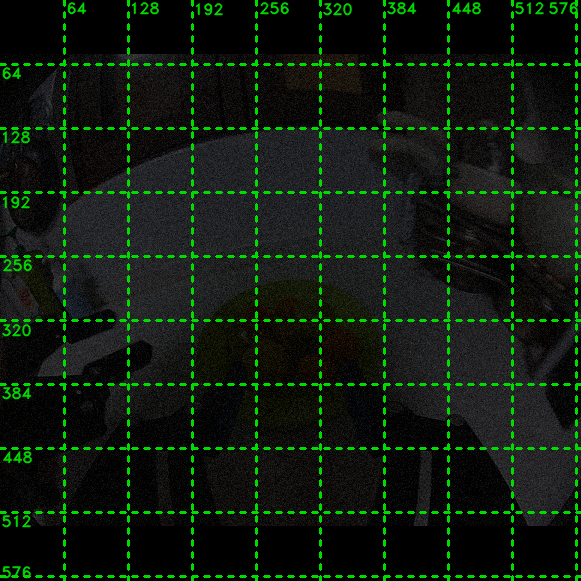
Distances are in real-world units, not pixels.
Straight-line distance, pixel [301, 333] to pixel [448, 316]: twenty-three centimetres.
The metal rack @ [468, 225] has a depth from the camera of twenty-five centimetres.
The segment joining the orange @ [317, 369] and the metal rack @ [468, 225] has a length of thirty-one centimetres.
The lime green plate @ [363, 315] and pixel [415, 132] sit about forty-five centimetres from each other.
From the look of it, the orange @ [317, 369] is twenty-one centimetres from the camera.
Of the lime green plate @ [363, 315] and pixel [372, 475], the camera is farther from the lime green plate @ [363, 315].
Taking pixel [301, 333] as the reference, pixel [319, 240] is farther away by seventeen centimetres.
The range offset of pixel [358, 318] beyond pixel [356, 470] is twelve centimetres.
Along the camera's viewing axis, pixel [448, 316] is twenty-eight centimetres out.
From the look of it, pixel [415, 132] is thirty-four centimetres from the camera.
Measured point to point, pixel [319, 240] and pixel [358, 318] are twenty-one centimetres apart.
